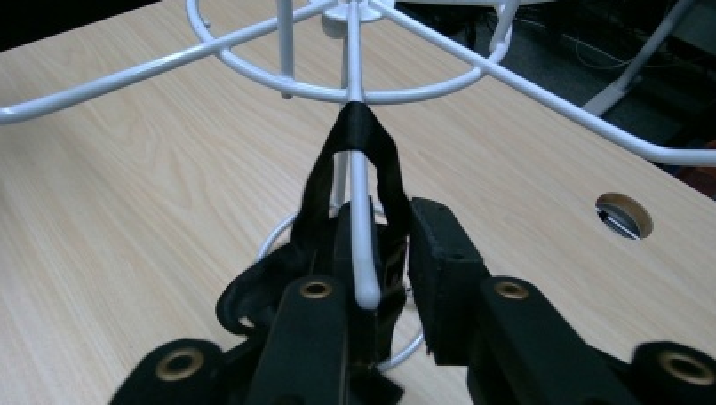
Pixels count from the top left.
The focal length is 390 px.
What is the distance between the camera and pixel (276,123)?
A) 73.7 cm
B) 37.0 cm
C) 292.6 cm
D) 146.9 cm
B
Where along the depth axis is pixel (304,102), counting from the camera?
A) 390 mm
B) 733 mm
A
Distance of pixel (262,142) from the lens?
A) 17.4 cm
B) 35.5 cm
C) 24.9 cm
B
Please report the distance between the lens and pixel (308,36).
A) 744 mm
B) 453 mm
B
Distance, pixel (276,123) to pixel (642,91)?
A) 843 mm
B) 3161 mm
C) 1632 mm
C
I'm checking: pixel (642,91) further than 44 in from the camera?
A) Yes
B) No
A
